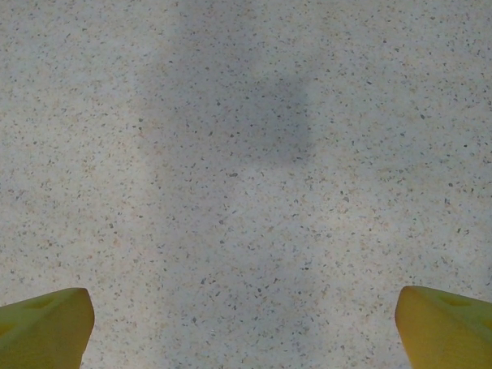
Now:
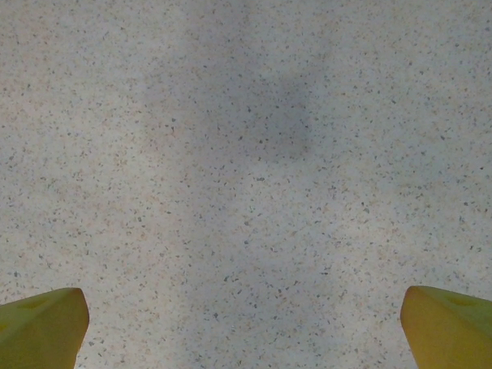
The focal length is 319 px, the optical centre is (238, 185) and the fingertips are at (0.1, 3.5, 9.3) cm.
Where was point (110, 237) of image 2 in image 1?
[82, 246]
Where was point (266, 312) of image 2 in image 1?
[246, 313]
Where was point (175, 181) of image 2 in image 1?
[146, 183]
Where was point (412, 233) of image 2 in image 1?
[396, 219]
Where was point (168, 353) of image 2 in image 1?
[147, 363]
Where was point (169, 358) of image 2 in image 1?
[148, 368]
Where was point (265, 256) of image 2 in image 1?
[243, 255]
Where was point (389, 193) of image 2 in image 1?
[369, 179]
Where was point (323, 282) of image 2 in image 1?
[304, 278]
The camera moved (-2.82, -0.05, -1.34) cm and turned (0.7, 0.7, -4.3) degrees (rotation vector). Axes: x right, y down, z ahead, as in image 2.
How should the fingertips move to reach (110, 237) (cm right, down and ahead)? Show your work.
Match in image 1: (82, 246)
Lens distortion: small
Corrected for the turn = (82, 246) rotated by (-0.7, -0.7, 4.3) degrees = (72, 238)
Shift in x = 72 − 110 = -38 px
Pixels from centre = 72 − 238 = -166 px
Depth = (focal length × move right − pixels from centre × move ahead) ÷ shift = (319 × (-2.82) − (-166) × (-1.34)) ÷ (-38) = (-899.58 − 222.44) ÷ (-38) = -1122.02 ÷ (-38) = 29.5 cm
Right of the camera = (x − centre x) × depth ÷ focal length = (110 − 238) × 29.5 ÷ 319 = -11.8 cm
Down from the camera = (y − centre y) × depth ÷ focal length = (237 − 185) × 29.5 ÷ 319 = 4.8 cm
From the fingertips = (right, down, depth) − fingertips = (-11.8, 4.8, 29.5) − (0.1, 3.5, 9.3) = (-11.9, 1.3, 20.2) cm
Would closing now pinch that exact spot? no
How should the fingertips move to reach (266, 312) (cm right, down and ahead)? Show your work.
Match in image 1: (246, 313)
Lens distortion: small
Corrected for the turn = (246, 313) rotated by (-0.7, -0.7, 4.3) degrees = (232, 318)
Shift in x = 232 − 266 = -34 px
Pixels from centre = 232 − 238 = -6 px
Depth = (focal length × move right − pixels from centre × move ahead) ÷ shift = (319 × (-2.82) − (-6) × (-1.34)) ÷ (-34) = (-899.58 − 8.04) ÷ (-34) = -907.62 ÷ (-34) = 26.7 cm
Right of the camera = (x − centre x) × depth ÷ focal length = (266 − 238) × 26.7 ÷ 319 = 2.3 cm
Down from the camera = (y − centre y) × depth ÷ focal length = (312 − 185) × 26.7 ÷ 319 = 10.6 cm
From the fingertips = (right, down, depth) − fingertips = (2.3, 10.6, 26.7) − (0.1, 3.5, 9.3) = (2.2, 7.1, 17.4) cm
Would closing now pinch that exact spot? no
